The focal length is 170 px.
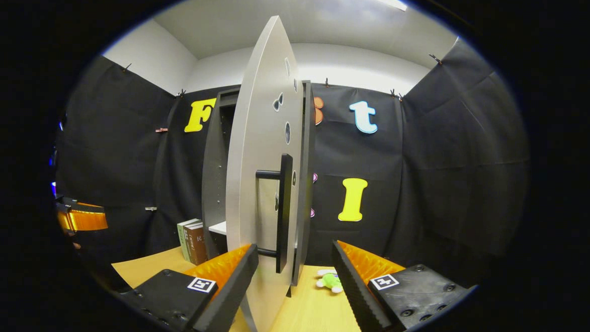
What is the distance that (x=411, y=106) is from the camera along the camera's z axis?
766 millimetres

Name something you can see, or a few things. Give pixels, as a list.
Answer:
- open cabinet door (262, 198)

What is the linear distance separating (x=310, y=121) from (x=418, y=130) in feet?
2.37

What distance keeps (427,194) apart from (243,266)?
88.6 cm

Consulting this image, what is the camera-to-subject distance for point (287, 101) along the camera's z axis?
29.1cm

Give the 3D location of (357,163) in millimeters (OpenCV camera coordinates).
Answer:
(363, -20, 875)

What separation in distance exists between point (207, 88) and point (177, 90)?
11.82 inches

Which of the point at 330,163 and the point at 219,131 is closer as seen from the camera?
the point at 219,131

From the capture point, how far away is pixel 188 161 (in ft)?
2.92

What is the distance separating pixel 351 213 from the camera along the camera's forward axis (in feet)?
2.77

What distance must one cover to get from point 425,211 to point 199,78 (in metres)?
1.98

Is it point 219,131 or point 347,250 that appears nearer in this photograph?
point 347,250

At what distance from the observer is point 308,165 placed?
44.7cm

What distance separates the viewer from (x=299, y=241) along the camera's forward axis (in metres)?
0.42

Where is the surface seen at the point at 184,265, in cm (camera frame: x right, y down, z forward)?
(-57.5, 58.5, 53.1)

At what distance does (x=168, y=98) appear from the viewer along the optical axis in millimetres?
906

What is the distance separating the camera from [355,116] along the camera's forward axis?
35.85 inches

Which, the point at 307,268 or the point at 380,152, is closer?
the point at 307,268
